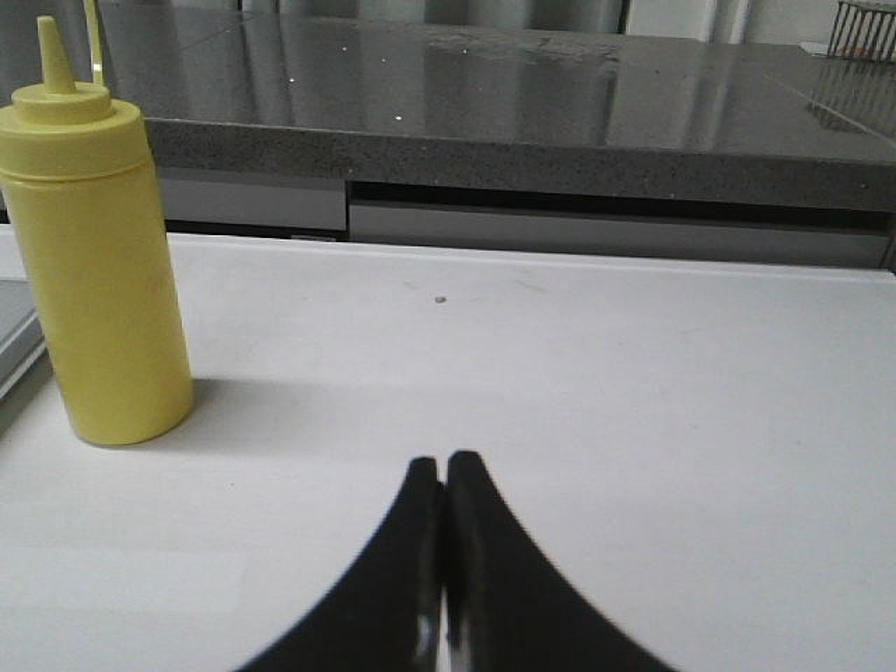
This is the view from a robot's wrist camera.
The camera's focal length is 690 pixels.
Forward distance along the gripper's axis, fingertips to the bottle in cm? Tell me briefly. Around 18.9 cm forward.
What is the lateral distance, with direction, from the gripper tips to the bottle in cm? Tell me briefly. My estimate is 15.4 cm to the left.
